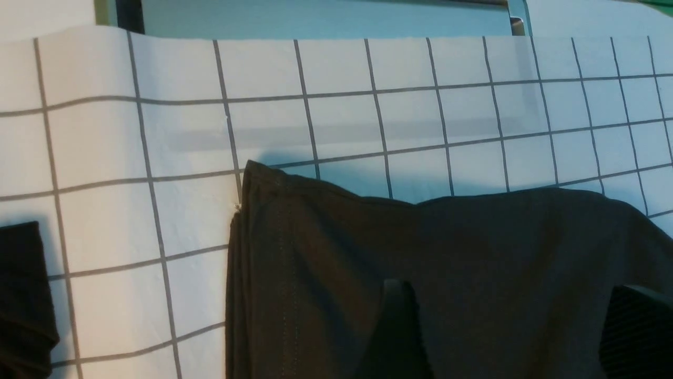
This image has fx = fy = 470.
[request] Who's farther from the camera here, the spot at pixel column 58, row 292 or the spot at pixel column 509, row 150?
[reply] The spot at pixel column 509, row 150.
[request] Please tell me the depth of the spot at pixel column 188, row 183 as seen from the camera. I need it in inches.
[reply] 9.7 in.
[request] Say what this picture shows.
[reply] It shows dark fabric lying on a white surface with a dark grid pattern, seen from above your gripper's fingers.
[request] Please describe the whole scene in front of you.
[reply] A dark piece of fabric lies on a white surface with a grid of dark lines, and another dark piece is partly visible at the left edge. Two dark gripper fingers reach in from the bottom and the right. Beyond the gridded surface, part of a light blue object can be seen at the top.
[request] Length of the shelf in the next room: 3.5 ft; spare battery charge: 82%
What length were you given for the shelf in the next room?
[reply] 3.5 ft
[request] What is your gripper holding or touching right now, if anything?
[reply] Nothing clearly held; its fingers are over the dark fabric.
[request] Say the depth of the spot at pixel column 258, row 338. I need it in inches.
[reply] 9.1 in.
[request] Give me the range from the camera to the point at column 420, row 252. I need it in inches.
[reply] 10.8 in.
